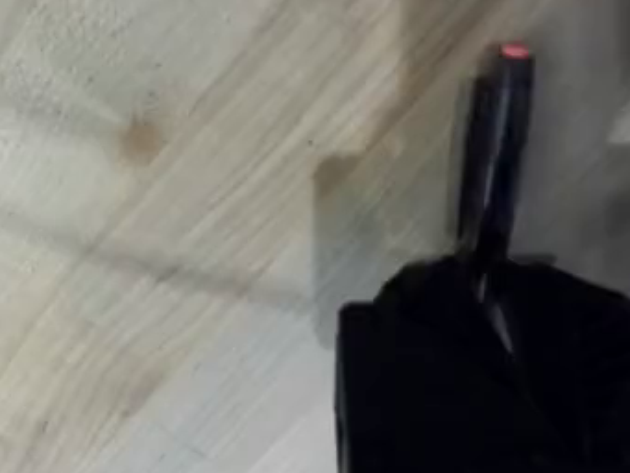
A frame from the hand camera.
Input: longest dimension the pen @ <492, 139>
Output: Around 7.0cm
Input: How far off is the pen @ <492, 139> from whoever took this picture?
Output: Around 19.0cm
